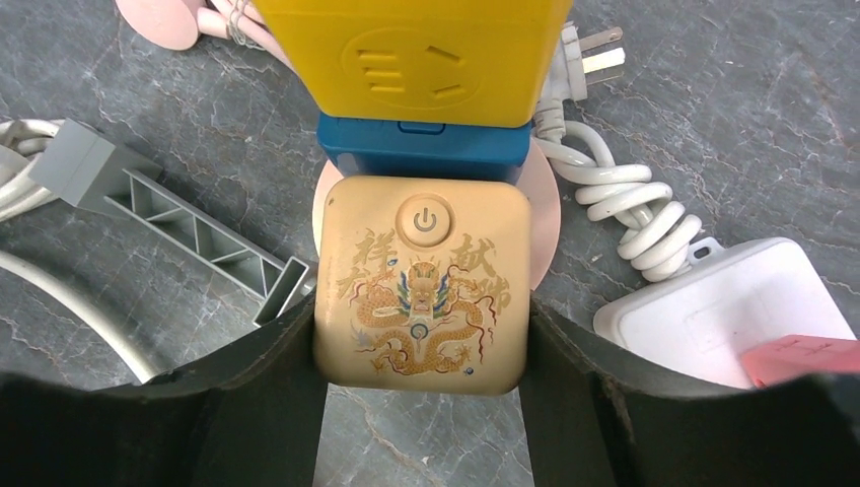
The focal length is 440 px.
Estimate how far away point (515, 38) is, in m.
0.077
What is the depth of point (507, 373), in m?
0.113
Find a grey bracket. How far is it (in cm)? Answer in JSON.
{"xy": [279, 281], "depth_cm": 17.6}
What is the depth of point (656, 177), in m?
0.201
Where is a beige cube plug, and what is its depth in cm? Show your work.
Position in the image: (422, 330)
Edge pixels: (417, 390), (429, 180)
Size in pixels = sqrt((429 - 417)^2 + (390 - 180)^2) = 210 px
Actual size: about 5.5 cm
Depth = focal length * actual size / size in pixels = 440 * 5.5 / 210 = 11.5 cm
